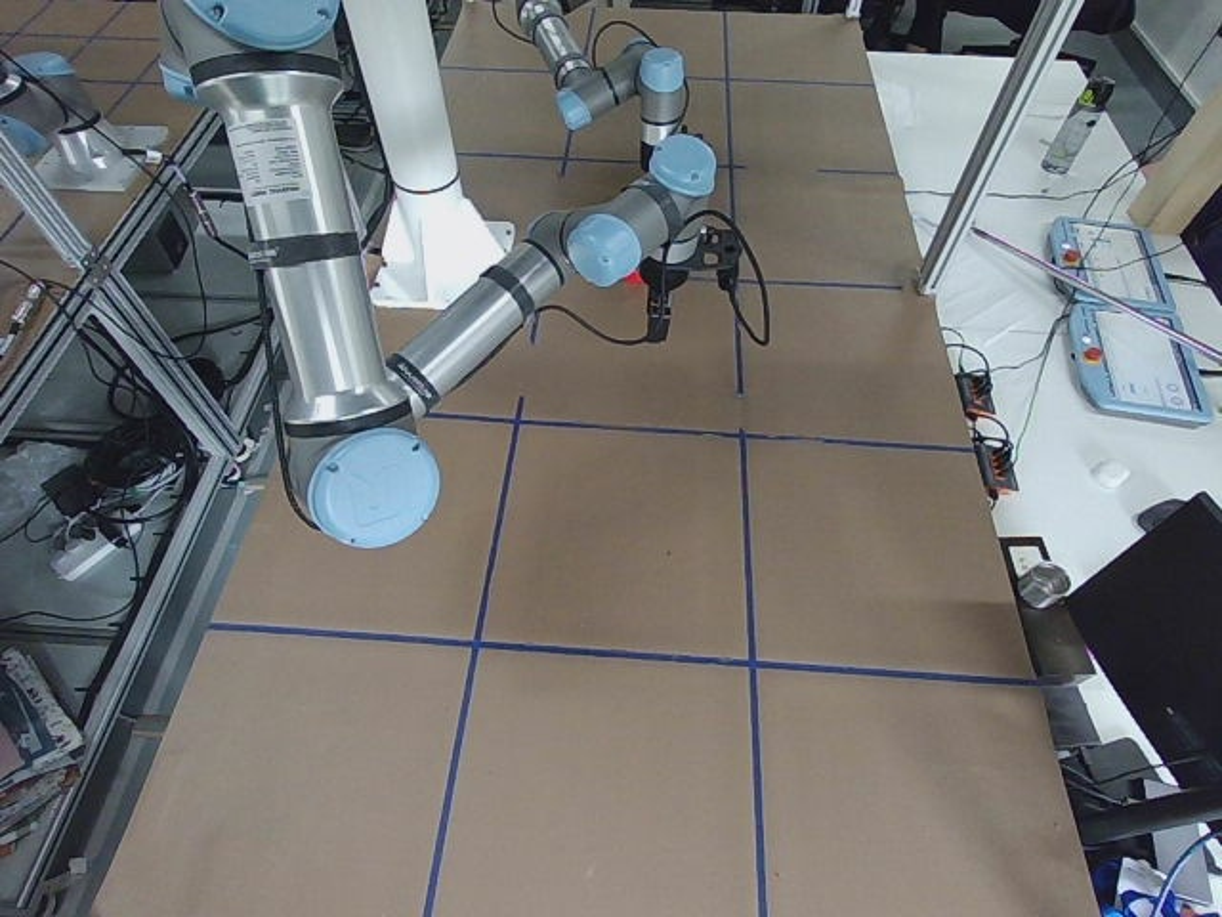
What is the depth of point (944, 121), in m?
2.007
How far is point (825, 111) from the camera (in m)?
1.854
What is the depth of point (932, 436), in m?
1.237
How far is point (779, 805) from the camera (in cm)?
90.6
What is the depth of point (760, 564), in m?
1.099
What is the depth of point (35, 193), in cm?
139.6
